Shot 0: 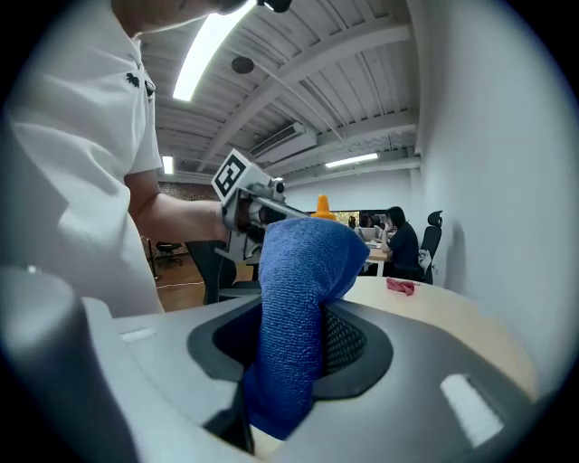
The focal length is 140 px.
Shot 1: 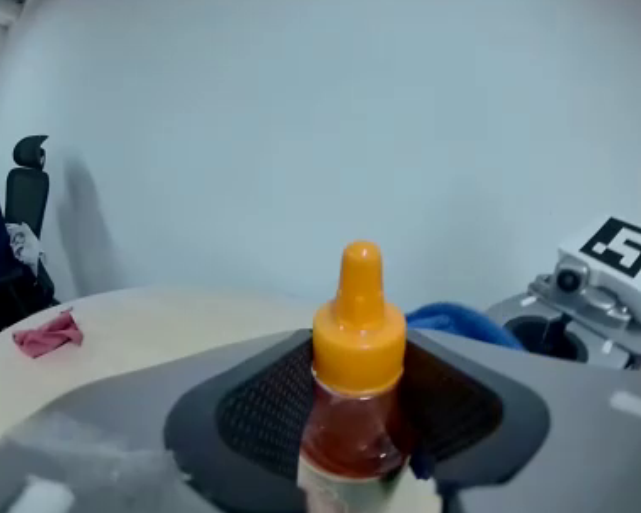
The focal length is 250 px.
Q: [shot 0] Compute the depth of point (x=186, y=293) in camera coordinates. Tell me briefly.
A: Close to 1.88 metres.
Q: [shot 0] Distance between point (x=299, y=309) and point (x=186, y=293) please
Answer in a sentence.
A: I'd say 2.77 metres.
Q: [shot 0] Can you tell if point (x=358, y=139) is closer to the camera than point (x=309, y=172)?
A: Yes.
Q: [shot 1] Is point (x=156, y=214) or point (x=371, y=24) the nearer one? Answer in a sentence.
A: Pretty sure it's point (x=371, y=24).
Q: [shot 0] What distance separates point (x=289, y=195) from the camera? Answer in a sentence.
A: It's 5.42 metres away.
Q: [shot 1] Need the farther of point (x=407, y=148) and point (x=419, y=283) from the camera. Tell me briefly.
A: Farther: point (x=419, y=283)
